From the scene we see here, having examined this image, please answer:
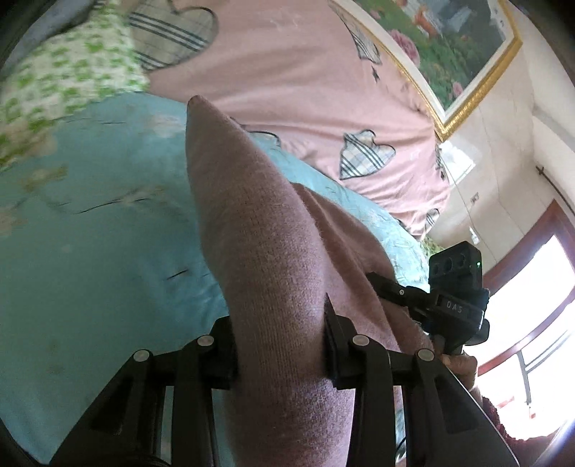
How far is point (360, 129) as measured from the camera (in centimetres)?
45.9

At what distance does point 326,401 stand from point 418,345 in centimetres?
9.9

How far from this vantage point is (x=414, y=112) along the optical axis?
0.479m

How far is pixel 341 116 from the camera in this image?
421mm

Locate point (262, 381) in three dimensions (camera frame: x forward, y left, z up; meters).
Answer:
(0.069, 0.007, -0.052)

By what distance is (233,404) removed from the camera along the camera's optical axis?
6.9 cm

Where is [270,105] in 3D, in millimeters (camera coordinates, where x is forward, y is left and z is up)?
(379, 23, 265)

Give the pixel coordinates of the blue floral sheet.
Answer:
(90, 234)

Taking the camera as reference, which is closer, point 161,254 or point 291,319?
point 291,319

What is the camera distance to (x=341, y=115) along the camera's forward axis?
418mm

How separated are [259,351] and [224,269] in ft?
0.123

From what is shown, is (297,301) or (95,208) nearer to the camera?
(297,301)

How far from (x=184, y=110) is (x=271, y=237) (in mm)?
371

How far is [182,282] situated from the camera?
7.75 inches

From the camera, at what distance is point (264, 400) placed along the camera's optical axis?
0.066 meters

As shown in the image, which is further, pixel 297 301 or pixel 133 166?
pixel 133 166

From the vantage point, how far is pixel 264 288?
0.083 metres

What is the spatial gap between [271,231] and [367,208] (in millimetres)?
548

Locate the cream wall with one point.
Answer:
(503, 144)
